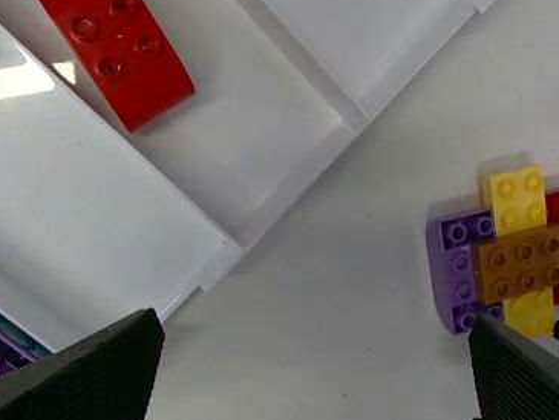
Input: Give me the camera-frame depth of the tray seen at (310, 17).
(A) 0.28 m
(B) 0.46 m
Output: (A)
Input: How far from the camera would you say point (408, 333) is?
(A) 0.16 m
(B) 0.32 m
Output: (B)
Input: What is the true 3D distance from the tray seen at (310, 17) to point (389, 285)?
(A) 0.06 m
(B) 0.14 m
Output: (B)
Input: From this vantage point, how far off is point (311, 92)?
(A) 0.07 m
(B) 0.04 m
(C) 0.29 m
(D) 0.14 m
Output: (C)
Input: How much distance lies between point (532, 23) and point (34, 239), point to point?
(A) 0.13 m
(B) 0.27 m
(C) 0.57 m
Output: (B)
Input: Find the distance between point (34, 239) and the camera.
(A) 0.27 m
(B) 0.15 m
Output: (A)
